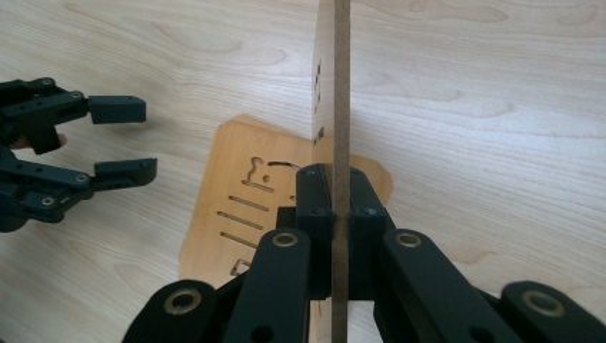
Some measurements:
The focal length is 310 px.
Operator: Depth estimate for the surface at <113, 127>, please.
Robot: 29.7 centimeters
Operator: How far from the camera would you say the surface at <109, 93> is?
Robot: 30.1 centimeters
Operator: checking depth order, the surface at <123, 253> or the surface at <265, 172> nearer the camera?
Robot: The surface at <265, 172>
